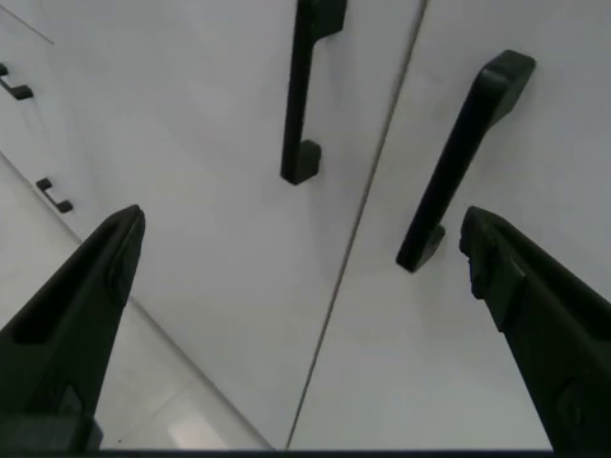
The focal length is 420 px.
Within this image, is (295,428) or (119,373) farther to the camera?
(119,373)

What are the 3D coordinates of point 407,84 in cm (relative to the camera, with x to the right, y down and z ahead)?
(4.0, -5.8, 16.9)

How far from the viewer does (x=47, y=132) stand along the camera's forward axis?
1.929 feet

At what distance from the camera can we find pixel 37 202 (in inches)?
36.40

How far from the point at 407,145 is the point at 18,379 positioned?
0.530ft

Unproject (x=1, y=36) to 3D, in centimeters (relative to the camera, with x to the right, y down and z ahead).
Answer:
(-40.7, -25.9, 52.5)

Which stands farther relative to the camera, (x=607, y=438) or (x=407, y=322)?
(x=407, y=322)

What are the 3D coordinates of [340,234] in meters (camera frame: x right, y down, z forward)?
(0.019, 0.004, 0.241)

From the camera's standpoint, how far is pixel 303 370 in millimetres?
363

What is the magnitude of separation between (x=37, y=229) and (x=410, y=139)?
0.949m

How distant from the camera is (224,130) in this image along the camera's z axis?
26.9cm

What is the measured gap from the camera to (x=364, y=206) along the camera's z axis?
217 mm

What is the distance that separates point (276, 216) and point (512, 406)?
167 millimetres

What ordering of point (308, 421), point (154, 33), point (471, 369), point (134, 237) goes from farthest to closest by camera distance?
point (308, 421), point (154, 33), point (471, 369), point (134, 237)

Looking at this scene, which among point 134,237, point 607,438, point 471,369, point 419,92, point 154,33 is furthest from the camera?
point 154,33

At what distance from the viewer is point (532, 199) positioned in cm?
15.7

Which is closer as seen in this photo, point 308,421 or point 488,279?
point 488,279

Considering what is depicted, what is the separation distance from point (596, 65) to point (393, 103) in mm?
72

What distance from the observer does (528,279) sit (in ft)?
0.306

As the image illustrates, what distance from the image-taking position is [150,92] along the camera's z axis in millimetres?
312

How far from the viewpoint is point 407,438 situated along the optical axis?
0.295 metres

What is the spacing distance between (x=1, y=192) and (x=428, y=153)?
1.085 m
